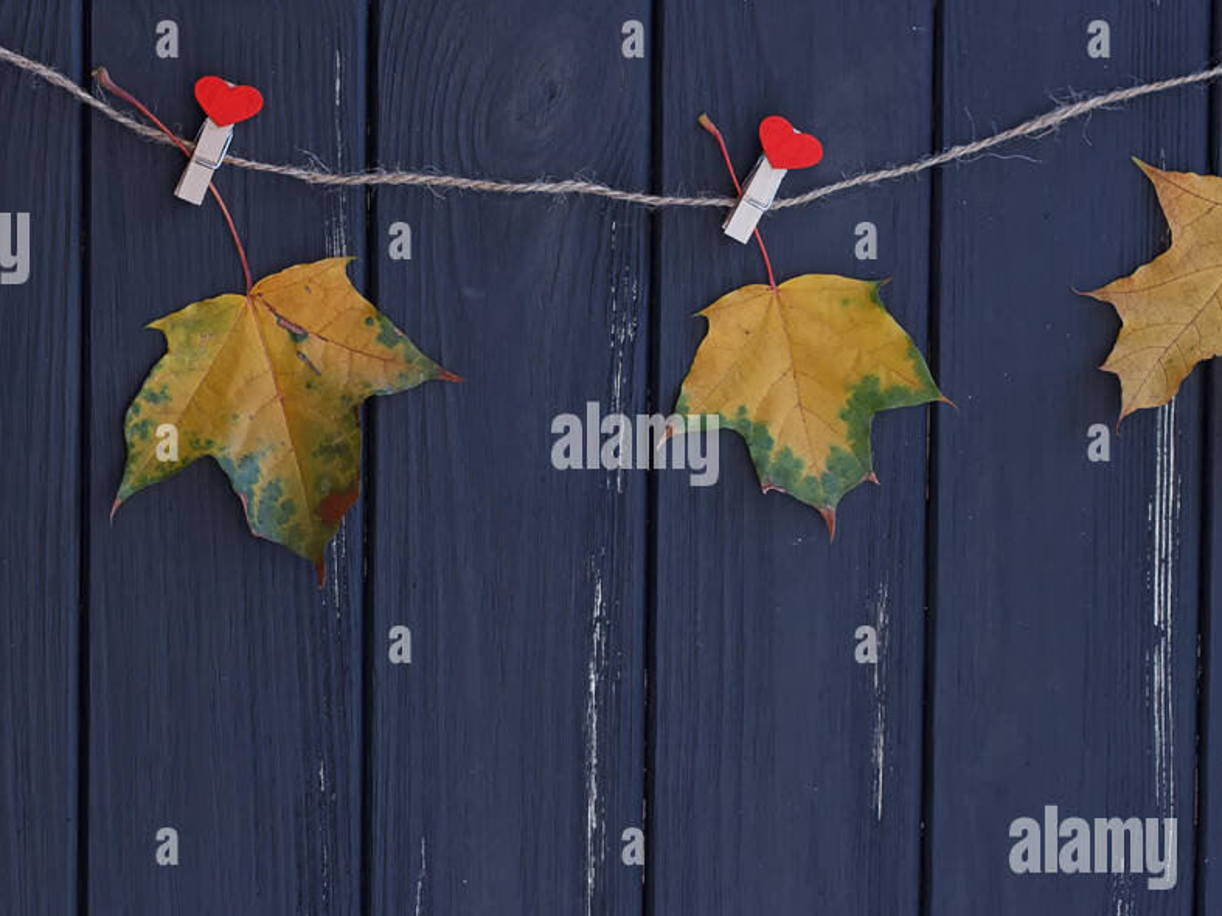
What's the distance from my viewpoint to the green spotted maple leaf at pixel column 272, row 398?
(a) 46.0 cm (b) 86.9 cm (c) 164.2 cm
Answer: (a) 46.0 cm
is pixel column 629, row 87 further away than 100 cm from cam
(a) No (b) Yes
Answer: (a) No
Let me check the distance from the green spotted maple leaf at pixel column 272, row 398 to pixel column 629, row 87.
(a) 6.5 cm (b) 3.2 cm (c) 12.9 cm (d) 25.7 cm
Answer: (c) 12.9 cm
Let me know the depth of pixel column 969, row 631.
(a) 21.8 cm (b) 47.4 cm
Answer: (b) 47.4 cm
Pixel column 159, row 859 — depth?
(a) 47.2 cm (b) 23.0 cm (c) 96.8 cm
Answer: (a) 47.2 cm
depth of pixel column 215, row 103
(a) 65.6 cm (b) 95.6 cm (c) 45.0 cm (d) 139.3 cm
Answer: (c) 45.0 cm
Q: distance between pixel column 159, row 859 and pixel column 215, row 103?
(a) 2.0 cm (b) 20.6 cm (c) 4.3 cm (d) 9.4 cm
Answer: (b) 20.6 cm
